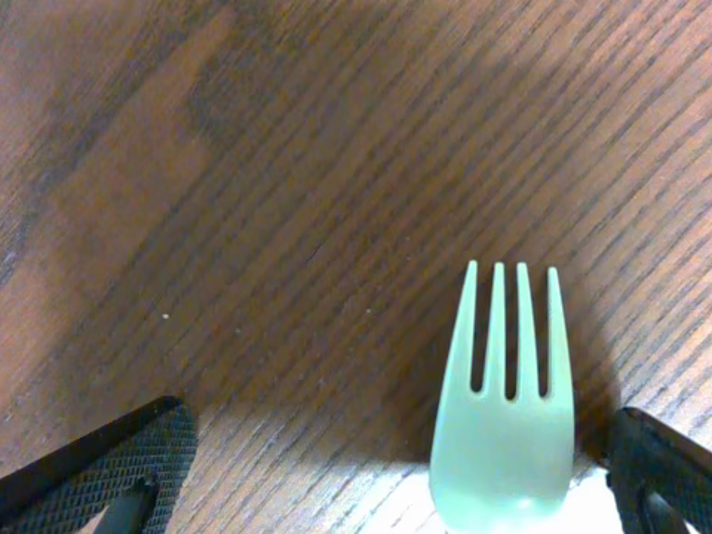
<question>does the gripper need to shift left to line up with the white plastic fork at (505, 438)
(1) Yes (2) No</question>
<answer>(2) No</answer>
<question>wrist camera vertical offset from the gripper's centerline to the white plastic fork at (505, 438)
Measure in mm.</question>
<answer>up 6 mm</answer>
